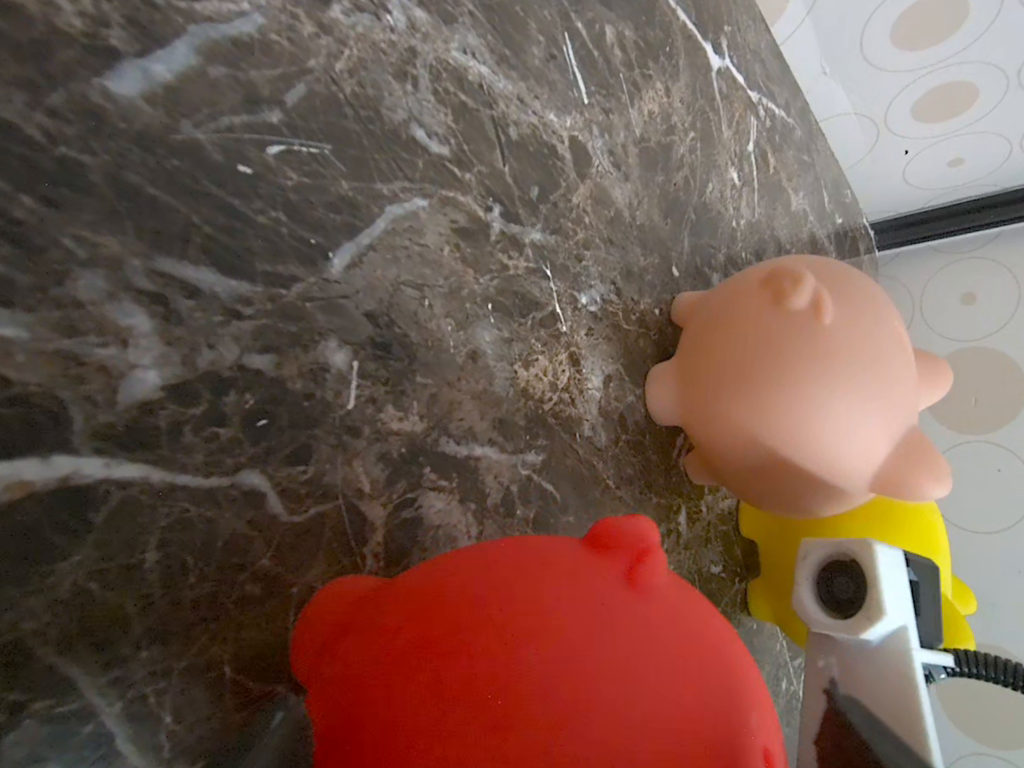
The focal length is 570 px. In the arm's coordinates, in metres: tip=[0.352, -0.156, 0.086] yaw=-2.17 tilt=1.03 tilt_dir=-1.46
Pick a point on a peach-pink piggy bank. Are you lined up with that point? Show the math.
Peach-pink piggy bank: at (796, 384)
Going straight down, the gripper lands at: (560, 729)
Offset right in the image ≈ 0.152 m
Offset up in the image ≈ 0.074 m
Image right, in the arm's axes = (cos(yaw), sin(yaw)) = (cos(-2.17), sin(-2.17)) = (-0.564, -0.826)
Image up, in the arm's axes = (-sin(yaw), cos(yaw)) = (0.826, -0.564)
Move = offset right · image right + offset up · image up = 0.152 · (-0.564, -0.826) + 0.074 · (0.826, -0.564) = (-0.025, -0.167) m
Target = tip + move = (0.352, -0.156) + (-0.025, -0.167) = (0.327, -0.323) m
Distance to move = √((-0.025)² + (-0.167)²) = 0.169 m
Lined up (within 0.02 m)? 0.169 ≥ 0.02, so no
